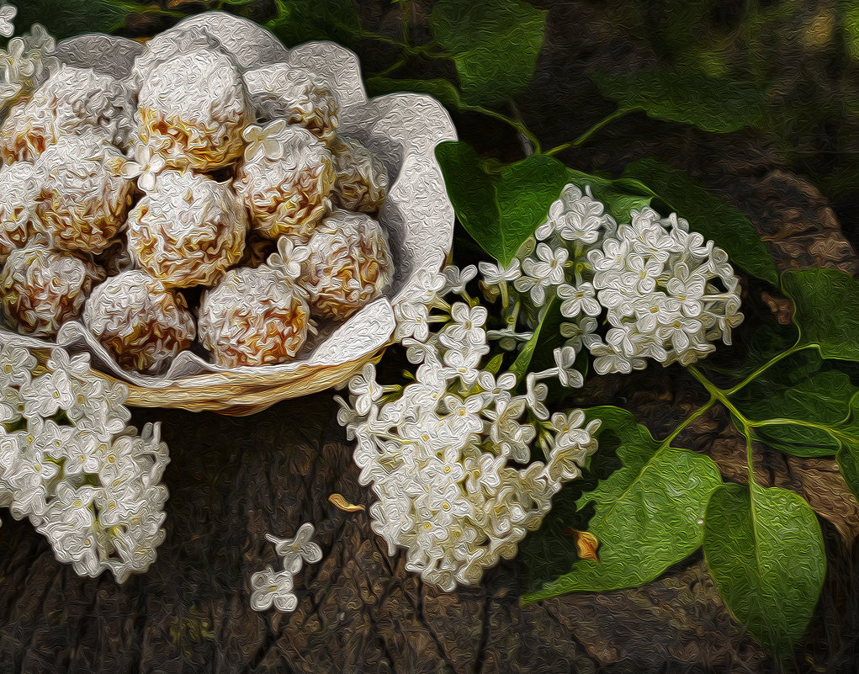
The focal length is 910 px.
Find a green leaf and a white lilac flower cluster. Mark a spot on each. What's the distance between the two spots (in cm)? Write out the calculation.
Green leaf: at (640, 510), depth ≈ 29.7 cm
White lilac flower cluster: at (458, 445), depth ≈ 27.6 cm
Gap in the image plane ≈ 6.4 cm
Depth gap = 29.7 − 27.6 = 2.1 cm
Distance = √(gap in the image plane² + depth gap²) = √(6.4² + 2.1²) = 6.7 cm
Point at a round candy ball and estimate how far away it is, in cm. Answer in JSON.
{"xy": [193, 111], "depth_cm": 27.8}
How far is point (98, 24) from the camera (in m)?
0.336
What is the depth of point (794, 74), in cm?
32.2
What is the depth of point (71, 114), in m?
0.296
